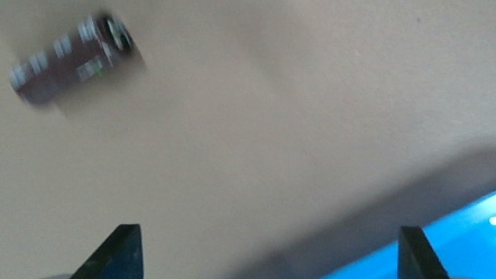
Is the capacitor @ (100, 44) more than 0.01 m in width?
Yes.
what length is the capacitor @ (100, 44)
I need it in m.
Around 0.068 m long.
please estimate depth for the capacitor @ (100, 44)
I need it in m.
Close to 0.233 m.
